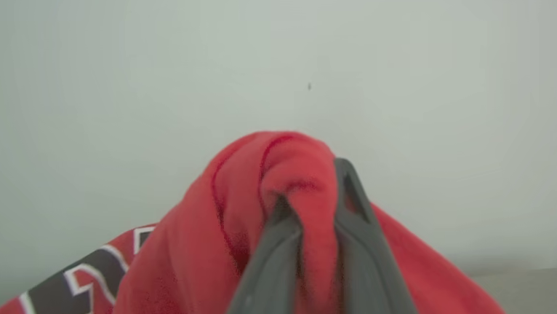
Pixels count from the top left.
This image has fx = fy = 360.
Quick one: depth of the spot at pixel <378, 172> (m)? Approx. 0.520 m.
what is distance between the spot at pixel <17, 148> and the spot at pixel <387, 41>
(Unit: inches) Approx. 17.4 in.
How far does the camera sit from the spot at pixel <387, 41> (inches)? Approx. 15.9 in.
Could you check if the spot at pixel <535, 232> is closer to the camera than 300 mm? No.
